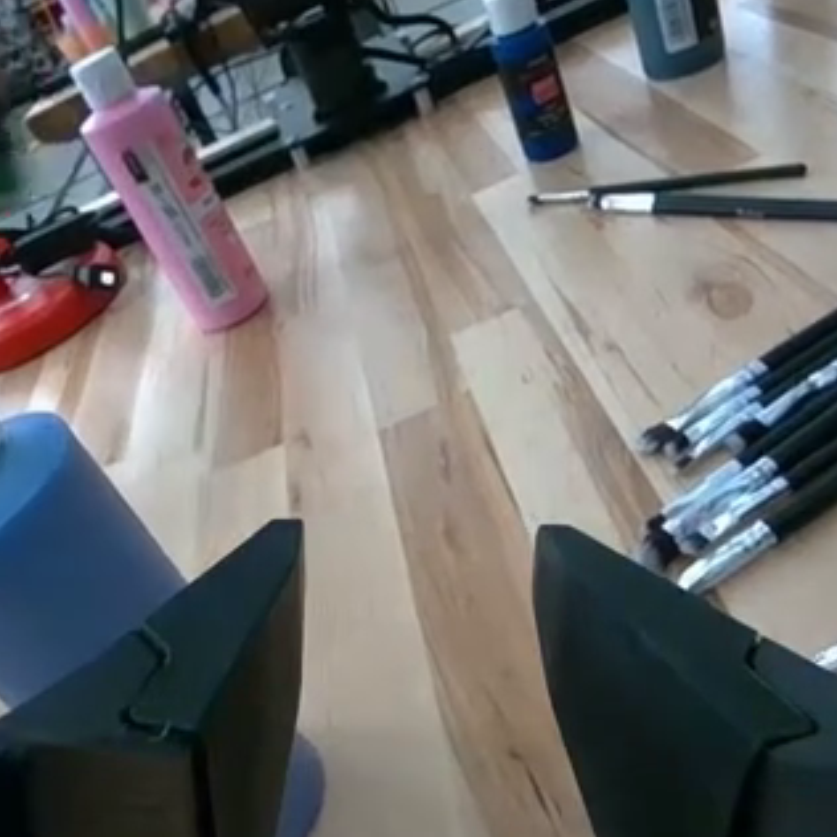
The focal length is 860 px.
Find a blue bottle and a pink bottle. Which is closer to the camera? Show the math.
Blue bottle: at (17, 552), depth ≈ 16.7 cm
Pink bottle: at (133, 131), depth ≈ 44.8 cm
Compare the depths: 16.7 < 44.8
Closer to the camera: blue bottle
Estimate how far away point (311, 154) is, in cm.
70.4
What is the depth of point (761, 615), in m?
0.236
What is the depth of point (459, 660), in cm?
26.6
